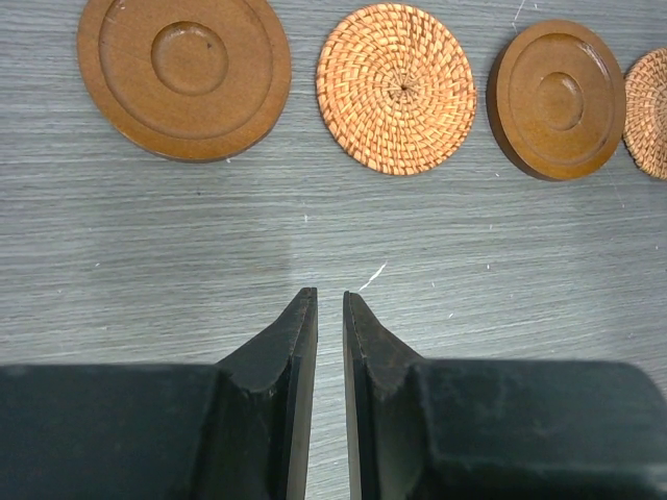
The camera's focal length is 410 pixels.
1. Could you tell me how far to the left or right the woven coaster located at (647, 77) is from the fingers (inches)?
9.3 in to the right
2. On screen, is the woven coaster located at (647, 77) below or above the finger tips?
above
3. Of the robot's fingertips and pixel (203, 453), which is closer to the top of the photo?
the robot's fingertips
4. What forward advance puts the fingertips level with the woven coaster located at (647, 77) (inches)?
about 8.3 in
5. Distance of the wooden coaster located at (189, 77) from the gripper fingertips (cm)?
about 15.5 cm
